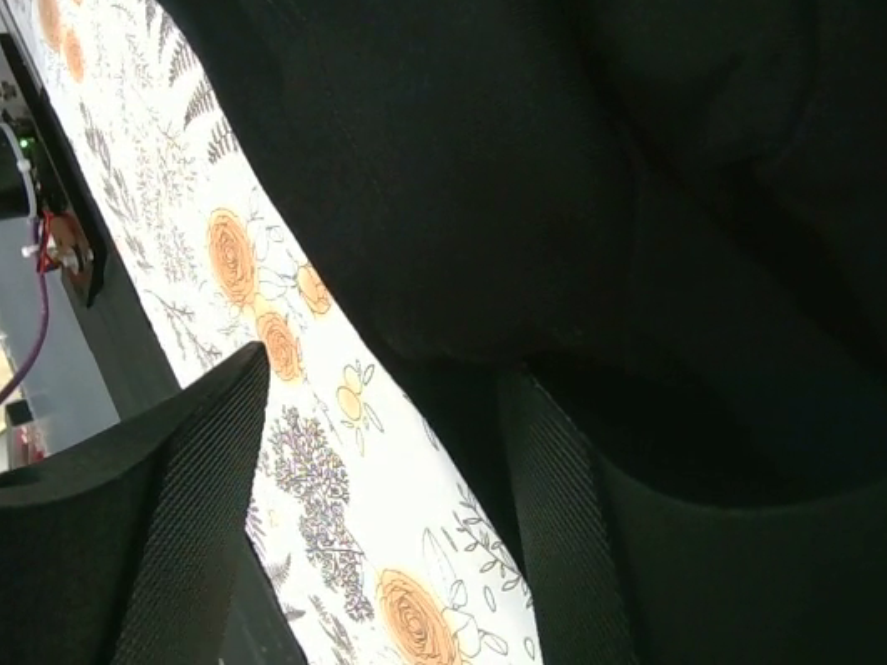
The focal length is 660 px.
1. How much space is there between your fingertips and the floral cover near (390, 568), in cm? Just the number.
10.7
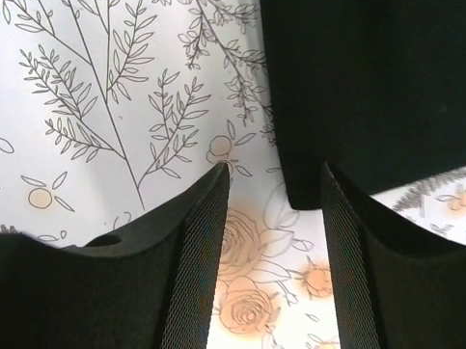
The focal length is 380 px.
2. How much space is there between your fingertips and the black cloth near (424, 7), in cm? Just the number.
8.9
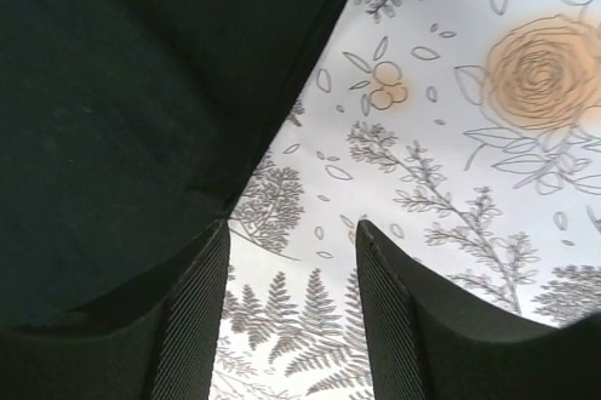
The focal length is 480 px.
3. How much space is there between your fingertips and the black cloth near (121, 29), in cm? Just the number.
9.8
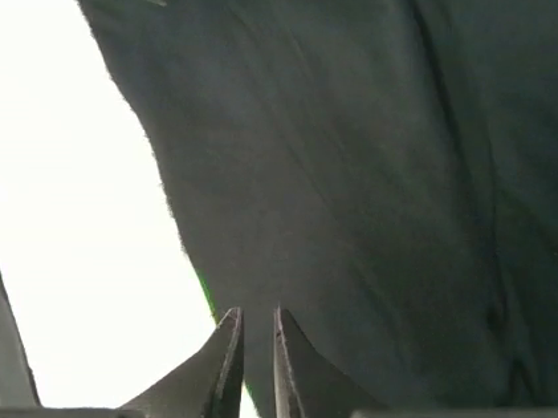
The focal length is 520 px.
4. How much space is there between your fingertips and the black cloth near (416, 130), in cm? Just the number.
9.2
